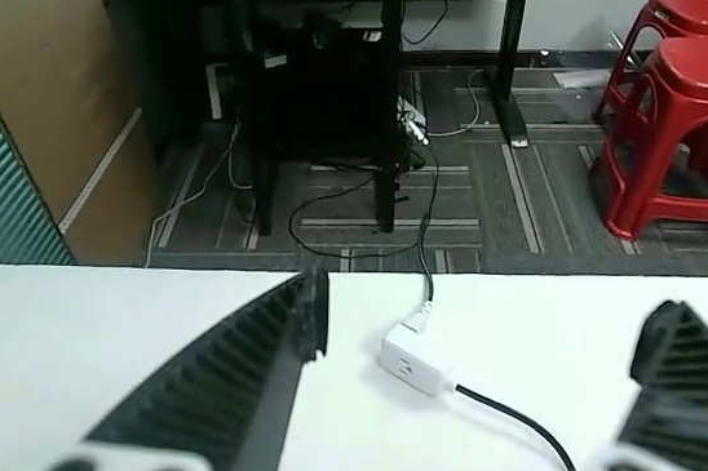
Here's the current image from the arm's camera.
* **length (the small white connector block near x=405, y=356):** 0.05 meters
